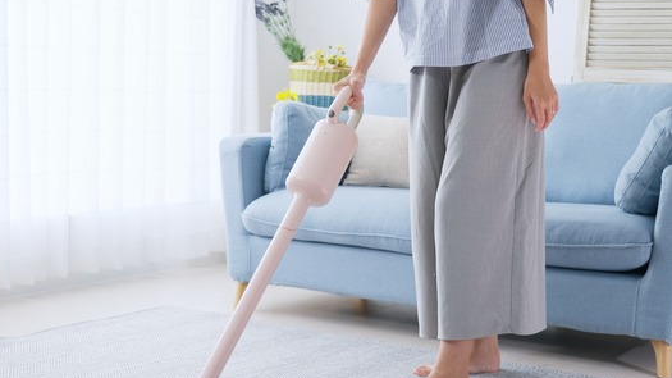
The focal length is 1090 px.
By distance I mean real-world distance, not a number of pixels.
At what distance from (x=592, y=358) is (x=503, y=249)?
2.66 ft

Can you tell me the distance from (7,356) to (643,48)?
2531 mm

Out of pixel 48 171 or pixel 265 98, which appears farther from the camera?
pixel 265 98

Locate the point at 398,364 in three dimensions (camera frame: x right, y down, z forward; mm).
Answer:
(168, 469, 2894)

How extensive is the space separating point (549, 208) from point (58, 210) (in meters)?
1.76

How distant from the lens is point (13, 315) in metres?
3.40

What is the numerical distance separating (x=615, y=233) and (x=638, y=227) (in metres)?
0.06

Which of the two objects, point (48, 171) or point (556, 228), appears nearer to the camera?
point (556, 228)

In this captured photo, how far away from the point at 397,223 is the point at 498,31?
3.13 ft

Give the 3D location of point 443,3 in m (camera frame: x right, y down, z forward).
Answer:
(0.24, -0.41, 2.42)

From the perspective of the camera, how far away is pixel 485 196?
7.97 feet

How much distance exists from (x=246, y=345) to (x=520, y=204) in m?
0.97

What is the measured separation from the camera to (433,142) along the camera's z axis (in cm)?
252

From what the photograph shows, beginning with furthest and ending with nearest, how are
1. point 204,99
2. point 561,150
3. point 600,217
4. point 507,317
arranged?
point 204,99 > point 561,150 > point 600,217 > point 507,317

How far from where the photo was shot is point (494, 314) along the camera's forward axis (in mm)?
2479

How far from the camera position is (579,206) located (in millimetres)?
3179

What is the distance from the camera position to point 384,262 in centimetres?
328

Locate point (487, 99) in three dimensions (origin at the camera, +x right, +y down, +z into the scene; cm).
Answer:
(33, -20, 241)

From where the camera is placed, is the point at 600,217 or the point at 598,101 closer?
the point at 600,217

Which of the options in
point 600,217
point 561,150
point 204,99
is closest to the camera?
point 600,217

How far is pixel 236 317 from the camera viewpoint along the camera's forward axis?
2060 millimetres

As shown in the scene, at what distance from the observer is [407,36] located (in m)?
2.54

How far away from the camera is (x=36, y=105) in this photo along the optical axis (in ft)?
12.3
